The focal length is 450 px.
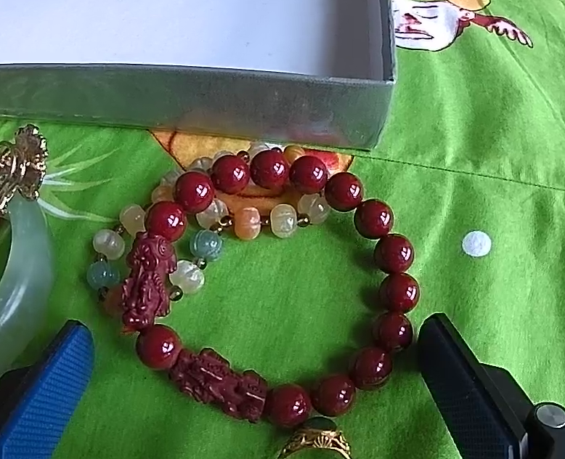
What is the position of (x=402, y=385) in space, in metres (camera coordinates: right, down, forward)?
(0.033, 0.043, 0.115)

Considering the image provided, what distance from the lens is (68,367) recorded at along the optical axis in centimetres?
9.6

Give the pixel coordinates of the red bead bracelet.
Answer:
(298,279)

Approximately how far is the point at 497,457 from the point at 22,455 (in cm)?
9.1

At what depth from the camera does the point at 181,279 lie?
0.412 ft

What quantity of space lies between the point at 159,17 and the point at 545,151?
18.9 cm

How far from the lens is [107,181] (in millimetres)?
148

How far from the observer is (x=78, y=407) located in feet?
0.35

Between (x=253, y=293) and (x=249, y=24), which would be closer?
(x=253, y=293)

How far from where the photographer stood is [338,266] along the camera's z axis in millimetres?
133

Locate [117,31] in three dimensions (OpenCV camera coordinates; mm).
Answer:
(-80, -96, 193)

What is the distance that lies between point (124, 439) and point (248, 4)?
198 mm

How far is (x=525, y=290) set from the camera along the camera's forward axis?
12.9 centimetres

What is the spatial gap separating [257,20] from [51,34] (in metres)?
0.11

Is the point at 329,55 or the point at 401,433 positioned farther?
the point at 329,55

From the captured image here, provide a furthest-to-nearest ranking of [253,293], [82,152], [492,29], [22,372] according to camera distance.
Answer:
[492,29], [82,152], [253,293], [22,372]

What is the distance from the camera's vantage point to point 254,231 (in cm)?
13.6

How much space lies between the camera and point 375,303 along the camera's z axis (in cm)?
12.7
